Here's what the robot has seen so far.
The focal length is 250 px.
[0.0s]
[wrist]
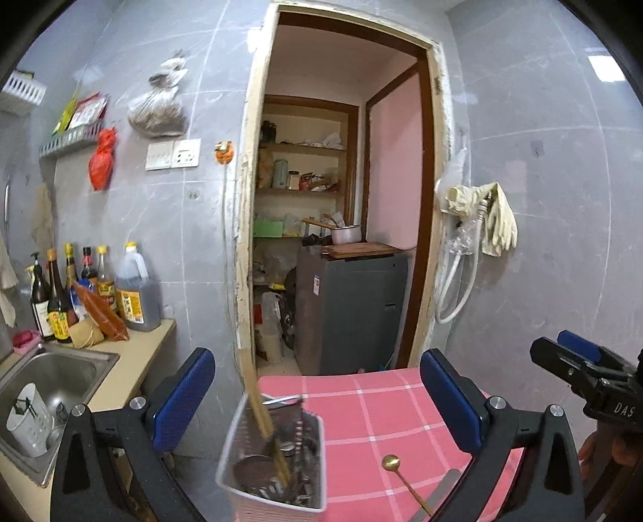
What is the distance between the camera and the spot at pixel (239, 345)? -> 0.776m
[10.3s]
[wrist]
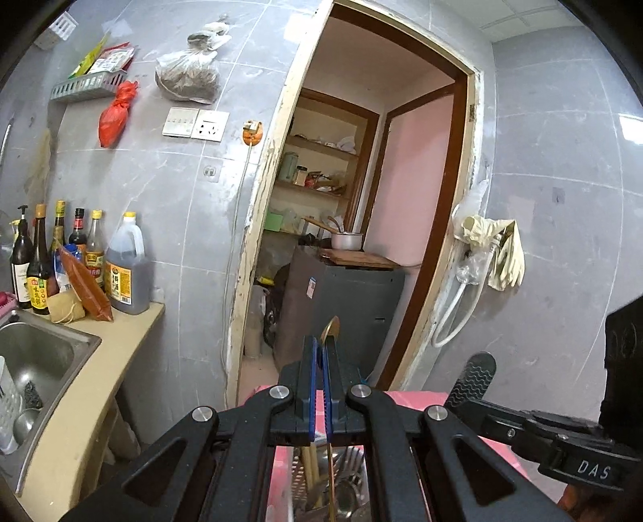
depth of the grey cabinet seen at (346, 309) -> 1.221m
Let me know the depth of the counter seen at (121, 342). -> 0.395m
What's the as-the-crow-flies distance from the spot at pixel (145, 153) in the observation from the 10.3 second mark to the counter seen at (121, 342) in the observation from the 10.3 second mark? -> 0.476m
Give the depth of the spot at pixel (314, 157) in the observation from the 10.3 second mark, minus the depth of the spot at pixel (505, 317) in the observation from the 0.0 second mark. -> 1.219m
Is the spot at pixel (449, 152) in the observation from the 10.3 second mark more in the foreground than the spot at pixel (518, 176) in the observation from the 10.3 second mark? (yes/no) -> no
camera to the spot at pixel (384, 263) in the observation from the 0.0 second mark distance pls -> 1.256m
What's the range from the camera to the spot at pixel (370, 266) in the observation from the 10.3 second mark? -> 1.241m
